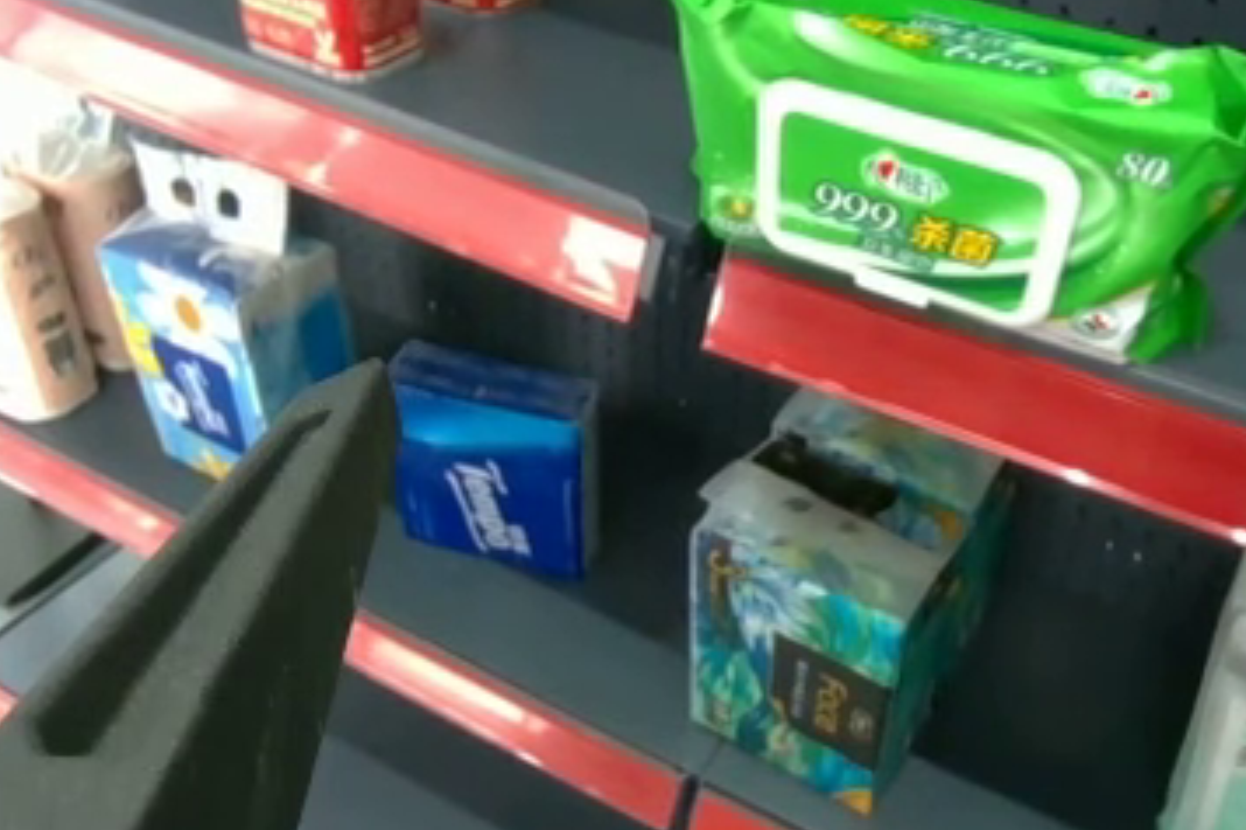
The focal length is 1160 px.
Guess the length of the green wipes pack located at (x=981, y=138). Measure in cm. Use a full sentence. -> Along its longest axis, the green wipes pack located at (x=981, y=138) measures 19.3 cm.
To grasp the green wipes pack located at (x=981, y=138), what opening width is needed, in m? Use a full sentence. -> The green wipes pack located at (x=981, y=138) is roughly 0.104 m across.
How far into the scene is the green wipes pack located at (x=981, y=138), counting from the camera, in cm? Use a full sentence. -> From the viewpoint of this photo, the green wipes pack located at (x=981, y=138) is 36.8 cm away.
